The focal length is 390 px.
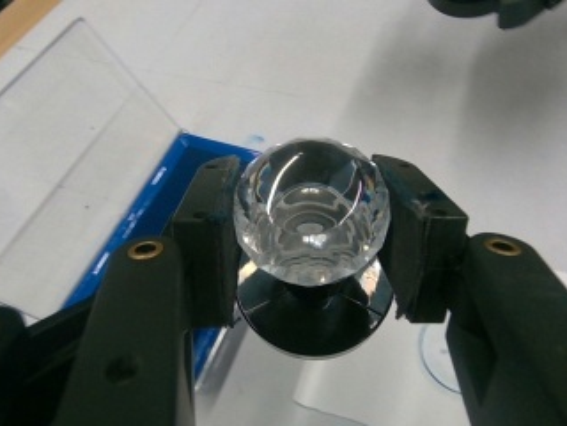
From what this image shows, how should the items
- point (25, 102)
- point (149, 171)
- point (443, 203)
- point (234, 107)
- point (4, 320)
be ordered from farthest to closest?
point (234, 107) → point (149, 171) → point (25, 102) → point (443, 203) → point (4, 320)

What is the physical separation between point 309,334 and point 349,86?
21.8 cm

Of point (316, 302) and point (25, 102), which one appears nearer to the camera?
point (316, 302)

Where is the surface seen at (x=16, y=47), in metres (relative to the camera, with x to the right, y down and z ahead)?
(-0.247, -0.154, 0.356)

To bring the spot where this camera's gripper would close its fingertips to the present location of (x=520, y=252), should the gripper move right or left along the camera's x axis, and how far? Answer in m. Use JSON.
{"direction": "right", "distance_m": 0.041}

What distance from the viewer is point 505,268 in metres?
0.070

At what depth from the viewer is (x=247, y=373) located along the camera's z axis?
187mm

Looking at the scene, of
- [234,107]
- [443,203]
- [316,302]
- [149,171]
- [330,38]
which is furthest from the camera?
[330,38]

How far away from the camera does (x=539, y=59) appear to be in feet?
0.895

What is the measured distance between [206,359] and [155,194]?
10.3 cm

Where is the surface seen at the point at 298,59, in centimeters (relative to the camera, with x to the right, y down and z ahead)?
(1.2, -12.0, 30.2)

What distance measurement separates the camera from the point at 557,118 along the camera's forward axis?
0.802ft

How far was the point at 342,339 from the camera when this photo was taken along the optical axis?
0.350 ft

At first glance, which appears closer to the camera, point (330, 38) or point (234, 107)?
point (234, 107)

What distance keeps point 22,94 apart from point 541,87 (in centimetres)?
31.2

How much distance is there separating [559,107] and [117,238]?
0.288 m

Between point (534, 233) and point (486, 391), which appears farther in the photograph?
point (534, 233)

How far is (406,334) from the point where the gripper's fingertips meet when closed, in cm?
11.6

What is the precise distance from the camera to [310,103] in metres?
0.276

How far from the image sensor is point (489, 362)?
6.7 cm

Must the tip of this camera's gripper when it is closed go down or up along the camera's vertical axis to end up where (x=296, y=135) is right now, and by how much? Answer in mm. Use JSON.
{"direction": "up", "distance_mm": 48}

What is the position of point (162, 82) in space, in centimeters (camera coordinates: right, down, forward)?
(-9.7, -10.4, 30.7)

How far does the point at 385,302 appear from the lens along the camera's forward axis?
0.356 ft

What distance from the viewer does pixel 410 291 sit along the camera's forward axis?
0.284ft

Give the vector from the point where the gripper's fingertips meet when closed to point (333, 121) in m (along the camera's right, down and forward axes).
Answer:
(0.029, -0.058, 0.157)

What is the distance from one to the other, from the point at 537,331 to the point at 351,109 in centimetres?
23.1

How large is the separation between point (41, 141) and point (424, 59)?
0.262 metres
